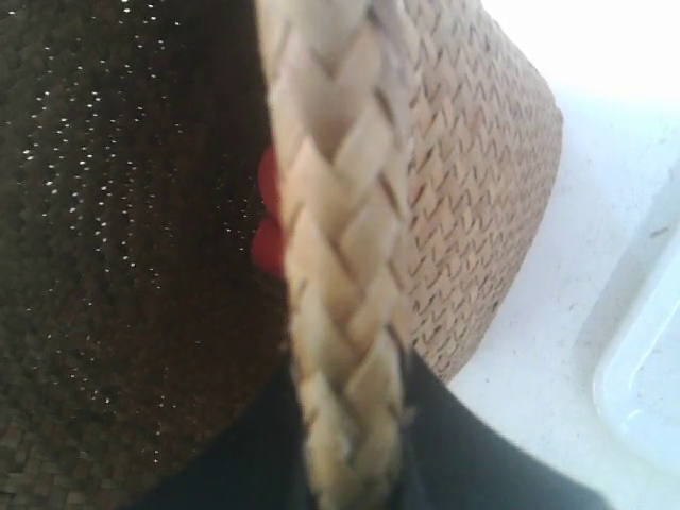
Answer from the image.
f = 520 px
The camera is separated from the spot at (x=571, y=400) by 27.4 cm.
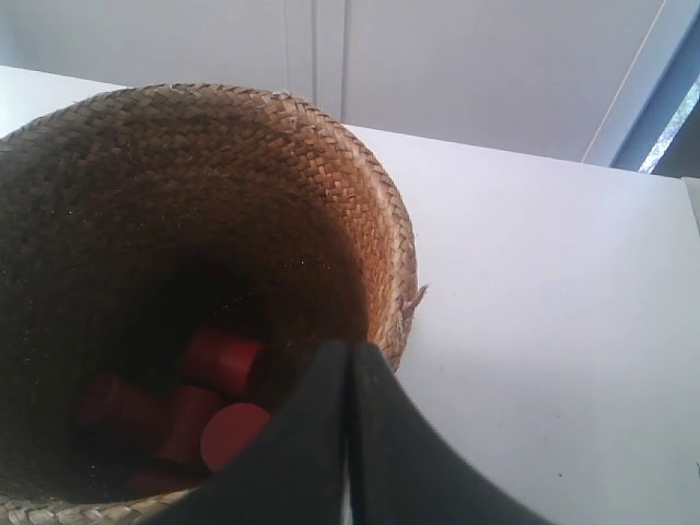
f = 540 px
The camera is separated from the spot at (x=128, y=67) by 91.1 cm.
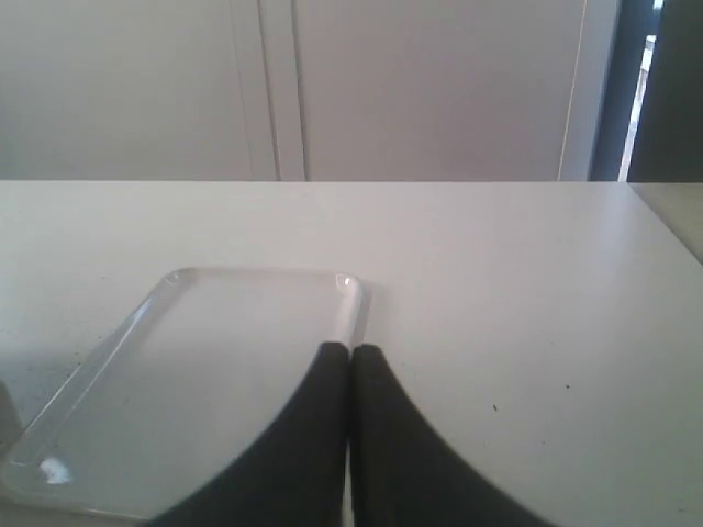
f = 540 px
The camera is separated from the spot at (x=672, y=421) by 34.9 cm.
